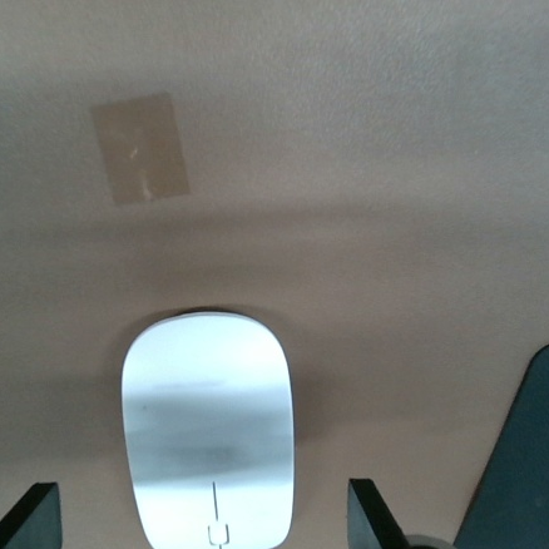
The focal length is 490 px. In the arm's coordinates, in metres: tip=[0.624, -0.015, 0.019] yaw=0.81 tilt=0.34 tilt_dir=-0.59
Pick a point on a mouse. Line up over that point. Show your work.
Mouse: at (209, 433)
Spot straight below the gripper: (206, 461)
Offset right in the picture ≈ 0.001 m
Offset up in the picture ≈ 0.012 m
Picture right, in the arm's axes = (cos(yaw), sin(yaw)) = (cos(0.81), sin(0.81)) = (0.689, 0.724)
Picture up, in the arm's axes = (-sin(yaw), cos(yaw)) = (-0.724, 0.689)
Move = offset right × picture right + offset up × picture up = 0.001 × (0.689, 0.724) + 0.012 × (-0.724, 0.689) = (-0.008, 0.009) m
New position = tip + move = (0.624, -0.015) + (-0.008, 0.009) = (0.616, -0.006) m
Distance to move = √((-0.008)² + 0.009²) = 0.012 m
Lined up already (within 0.02 m)? 0.012 < 0.02, so yes
